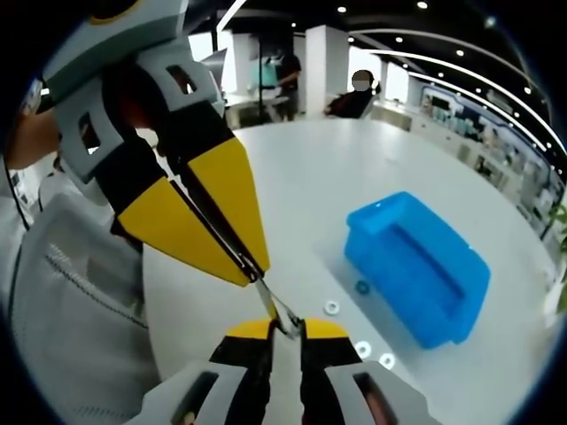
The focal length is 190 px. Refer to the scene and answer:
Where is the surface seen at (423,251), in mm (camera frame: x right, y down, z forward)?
(185, 36, 201)

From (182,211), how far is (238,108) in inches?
84.58

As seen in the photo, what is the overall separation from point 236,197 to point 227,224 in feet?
0.033

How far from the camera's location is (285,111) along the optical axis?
6.577ft

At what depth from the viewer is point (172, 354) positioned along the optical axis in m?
0.121

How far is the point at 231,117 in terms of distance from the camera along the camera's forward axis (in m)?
2.453

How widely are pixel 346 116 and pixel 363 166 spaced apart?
52.49 inches

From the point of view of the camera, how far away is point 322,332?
0.081m

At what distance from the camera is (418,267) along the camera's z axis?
18.8cm

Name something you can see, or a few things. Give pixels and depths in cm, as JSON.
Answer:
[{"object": "blue container", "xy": [416, 266], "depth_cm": 19.0}]

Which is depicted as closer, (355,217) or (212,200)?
(212,200)

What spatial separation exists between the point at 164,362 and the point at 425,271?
0.307 meters

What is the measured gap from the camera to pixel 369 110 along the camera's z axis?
131.5cm

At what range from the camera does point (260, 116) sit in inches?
66.64

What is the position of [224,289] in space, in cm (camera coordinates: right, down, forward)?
(-6.4, 6.7, 17.9)

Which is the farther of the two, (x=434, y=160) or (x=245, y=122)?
(x=245, y=122)

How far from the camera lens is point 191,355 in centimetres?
12.5

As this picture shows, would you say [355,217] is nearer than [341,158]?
Yes
